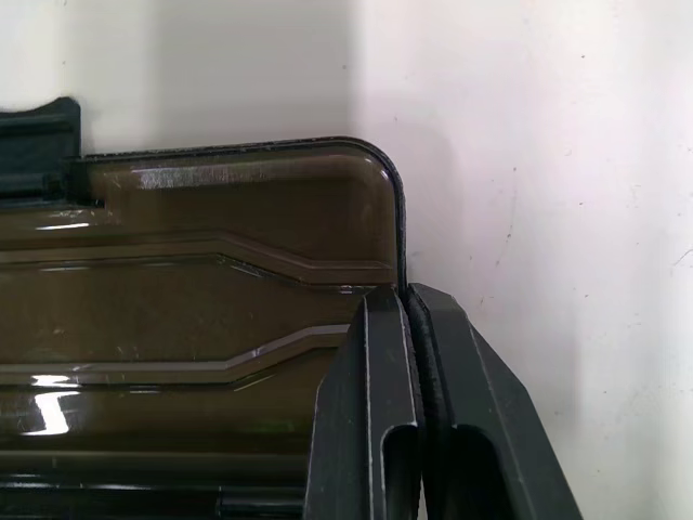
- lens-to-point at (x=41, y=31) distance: 11.6 centimetres
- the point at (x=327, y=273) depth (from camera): 10.0 centimetres
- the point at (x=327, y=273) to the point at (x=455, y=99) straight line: 5.4 centimetres
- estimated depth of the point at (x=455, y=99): 10.6 centimetres
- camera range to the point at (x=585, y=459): 10.1 centimetres
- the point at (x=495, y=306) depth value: 10.5 centimetres
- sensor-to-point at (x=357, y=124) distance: 10.9 centimetres
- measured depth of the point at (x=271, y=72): 11.1 centimetres
